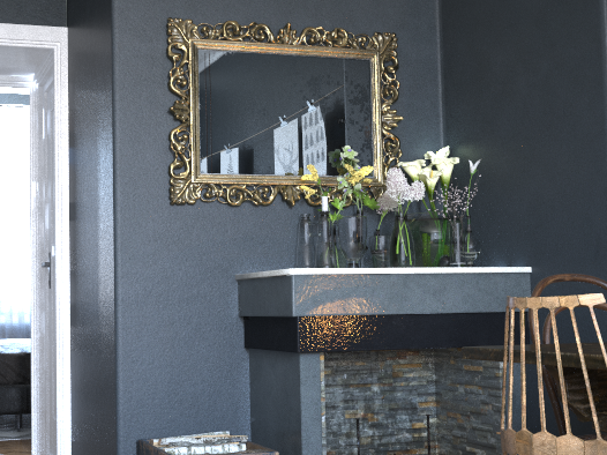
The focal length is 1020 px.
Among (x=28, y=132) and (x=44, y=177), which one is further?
(x=28, y=132)

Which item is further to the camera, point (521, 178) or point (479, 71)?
point (479, 71)

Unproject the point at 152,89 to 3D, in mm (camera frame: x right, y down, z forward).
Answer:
(-616, -564, 4151)

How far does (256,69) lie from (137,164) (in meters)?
0.66

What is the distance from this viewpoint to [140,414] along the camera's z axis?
4022mm

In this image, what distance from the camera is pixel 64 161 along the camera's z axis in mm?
5078

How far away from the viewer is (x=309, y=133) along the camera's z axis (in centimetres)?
438

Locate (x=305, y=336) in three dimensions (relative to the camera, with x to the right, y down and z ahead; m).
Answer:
(0.00, 0.39, 3.69)

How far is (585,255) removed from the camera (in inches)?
147

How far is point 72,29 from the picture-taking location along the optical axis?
16.4 ft

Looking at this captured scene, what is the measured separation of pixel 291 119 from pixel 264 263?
2.04ft

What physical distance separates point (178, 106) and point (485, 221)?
1356 mm

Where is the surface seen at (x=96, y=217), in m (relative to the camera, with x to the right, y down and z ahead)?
(-0.90, -0.04, 4.40)

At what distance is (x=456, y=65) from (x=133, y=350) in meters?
1.87

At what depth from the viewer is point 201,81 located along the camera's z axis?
166 inches

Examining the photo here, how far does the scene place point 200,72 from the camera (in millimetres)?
4211

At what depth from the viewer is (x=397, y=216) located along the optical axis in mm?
4198

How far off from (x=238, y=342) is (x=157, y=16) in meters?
1.38

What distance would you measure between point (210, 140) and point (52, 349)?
2.13 m

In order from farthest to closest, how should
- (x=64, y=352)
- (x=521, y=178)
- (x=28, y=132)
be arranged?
1. (x=28, y=132)
2. (x=64, y=352)
3. (x=521, y=178)

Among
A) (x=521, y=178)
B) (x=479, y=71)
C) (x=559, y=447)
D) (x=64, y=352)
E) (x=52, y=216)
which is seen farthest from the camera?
(x=52, y=216)

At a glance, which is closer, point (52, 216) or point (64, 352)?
point (64, 352)

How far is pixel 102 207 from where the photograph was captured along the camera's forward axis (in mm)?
4282
